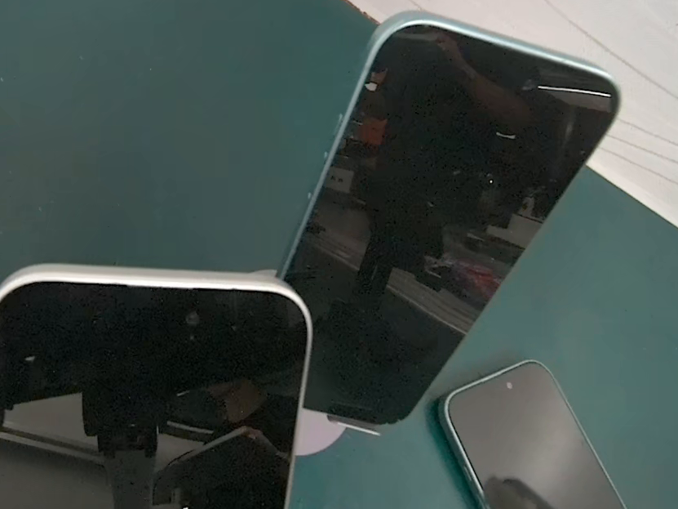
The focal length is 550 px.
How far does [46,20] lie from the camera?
30.4 centimetres

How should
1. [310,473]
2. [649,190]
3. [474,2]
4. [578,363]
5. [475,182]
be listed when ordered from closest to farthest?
[475,182] < [310,473] < [578,363] < [474,2] < [649,190]

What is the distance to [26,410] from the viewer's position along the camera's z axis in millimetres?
107

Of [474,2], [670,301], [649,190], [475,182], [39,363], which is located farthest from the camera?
[649,190]

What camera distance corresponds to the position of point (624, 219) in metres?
0.421

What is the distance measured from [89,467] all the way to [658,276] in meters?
0.387

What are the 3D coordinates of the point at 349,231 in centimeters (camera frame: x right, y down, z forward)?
(0.1, -0.7, 17.2)

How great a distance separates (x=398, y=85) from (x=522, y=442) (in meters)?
0.221

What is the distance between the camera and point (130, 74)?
31.3 cm

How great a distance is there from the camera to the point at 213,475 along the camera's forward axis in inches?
5.02

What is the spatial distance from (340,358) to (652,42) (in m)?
0.346

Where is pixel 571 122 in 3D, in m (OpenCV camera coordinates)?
(0.058, -0.033, 0.157)

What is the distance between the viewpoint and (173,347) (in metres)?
0.115

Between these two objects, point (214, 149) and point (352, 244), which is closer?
point (352, 244)

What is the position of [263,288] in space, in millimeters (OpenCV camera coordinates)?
(-17, 7, 118)

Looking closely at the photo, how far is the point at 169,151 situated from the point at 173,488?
0.706ft

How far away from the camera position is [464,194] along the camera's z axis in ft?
0.544

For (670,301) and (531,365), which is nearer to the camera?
(531,365)

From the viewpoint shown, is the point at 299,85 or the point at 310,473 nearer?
the point at 310,473

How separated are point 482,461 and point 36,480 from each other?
0.231 meters

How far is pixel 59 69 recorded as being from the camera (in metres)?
0.294

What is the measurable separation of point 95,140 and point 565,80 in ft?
0.774

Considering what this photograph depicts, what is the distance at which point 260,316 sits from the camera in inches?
4.71
